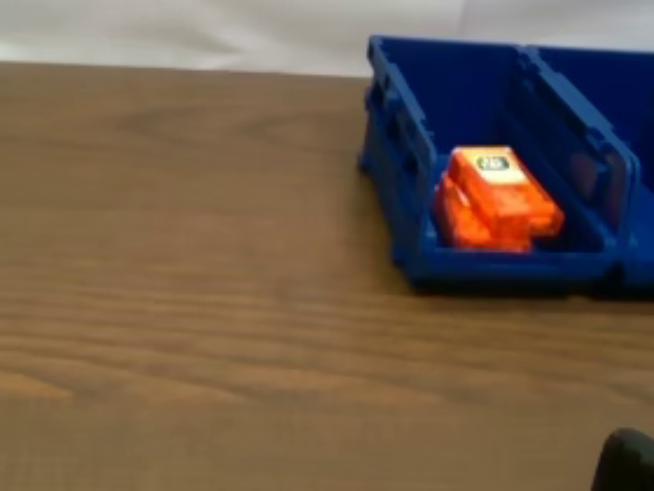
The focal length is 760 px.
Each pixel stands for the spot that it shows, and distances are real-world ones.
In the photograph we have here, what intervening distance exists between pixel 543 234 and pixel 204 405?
7.78 inches

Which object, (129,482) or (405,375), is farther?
(405,375)

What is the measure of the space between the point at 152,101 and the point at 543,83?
26.3 cm

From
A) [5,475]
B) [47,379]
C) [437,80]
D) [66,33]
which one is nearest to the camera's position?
[5,475]

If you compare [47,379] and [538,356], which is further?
[538,356]

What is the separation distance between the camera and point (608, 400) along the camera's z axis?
1.190 feet

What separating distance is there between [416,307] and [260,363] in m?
0.091

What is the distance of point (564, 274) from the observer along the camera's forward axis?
0.392m

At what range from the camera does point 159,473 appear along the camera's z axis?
0.953ft

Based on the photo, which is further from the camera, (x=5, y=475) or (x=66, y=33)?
(x=66, y=33)

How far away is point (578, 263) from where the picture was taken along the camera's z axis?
38.8 centimetres

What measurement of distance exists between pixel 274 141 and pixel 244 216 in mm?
97

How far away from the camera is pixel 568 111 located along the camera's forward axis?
1.366 ft

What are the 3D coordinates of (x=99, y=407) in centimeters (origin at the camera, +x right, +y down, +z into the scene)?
(-9.5, 6.8, 31.0)

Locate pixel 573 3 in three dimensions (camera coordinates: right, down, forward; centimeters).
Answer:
(18.4, -18.4, 59.6)

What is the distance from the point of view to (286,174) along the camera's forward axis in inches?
18.94

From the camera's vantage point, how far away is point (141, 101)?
0.532 metres

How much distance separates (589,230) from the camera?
39.5 centimetres

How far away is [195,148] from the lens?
1.607ft

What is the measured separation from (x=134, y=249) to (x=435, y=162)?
6.34 inches

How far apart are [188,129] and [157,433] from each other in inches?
10.18

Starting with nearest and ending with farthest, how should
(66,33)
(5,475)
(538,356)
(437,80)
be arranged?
1. (5,475)
2. (538,356)
3. (437,80)
4. (66,33)

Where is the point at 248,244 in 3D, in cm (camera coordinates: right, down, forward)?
(-4.4, -0.1, 41.5)
